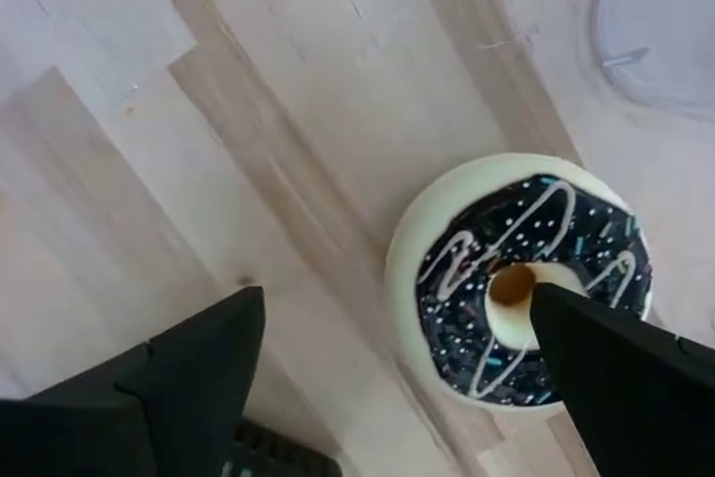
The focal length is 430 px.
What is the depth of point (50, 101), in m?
0.141
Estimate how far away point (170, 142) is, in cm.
14.4
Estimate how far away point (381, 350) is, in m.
0.161
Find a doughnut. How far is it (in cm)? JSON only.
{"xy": [519, 223], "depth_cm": 11.9}
